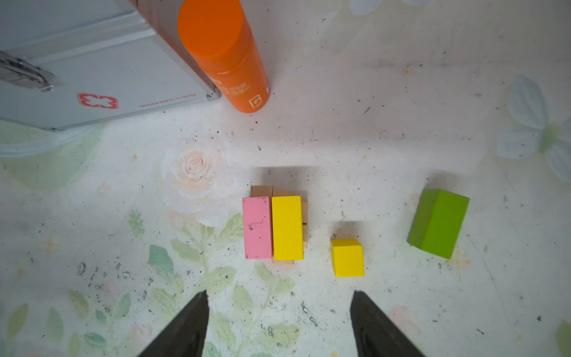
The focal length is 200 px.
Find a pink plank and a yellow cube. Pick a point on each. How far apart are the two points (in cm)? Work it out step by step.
Pink plank: pixel (258, 239), depth ≈ 20.4 cm
Yellow cube: pixel (346, 248), depth ≈ 20.9 cm
Difference across the image ≈ 9.1 cm
Depth difference = 20.9 − 20.4 = 0.5 cm
Straight-line distance = √(difference across the image² + depth difference²) = √(9.1² + 0.5²) = 9.1 cm
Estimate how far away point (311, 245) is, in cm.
24.2
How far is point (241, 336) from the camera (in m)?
0.254
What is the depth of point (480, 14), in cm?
21.9
